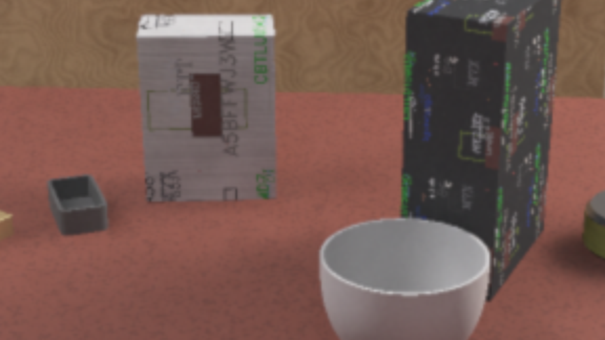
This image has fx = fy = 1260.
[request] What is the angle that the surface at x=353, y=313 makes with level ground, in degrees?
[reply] 84
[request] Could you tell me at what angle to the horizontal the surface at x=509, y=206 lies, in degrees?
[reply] 90
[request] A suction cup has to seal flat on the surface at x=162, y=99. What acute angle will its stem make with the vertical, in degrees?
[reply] 90
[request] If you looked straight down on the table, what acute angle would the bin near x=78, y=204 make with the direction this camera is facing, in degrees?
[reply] 19
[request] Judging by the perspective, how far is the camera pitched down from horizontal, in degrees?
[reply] 23
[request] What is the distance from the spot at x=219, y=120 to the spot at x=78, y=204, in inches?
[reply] 5
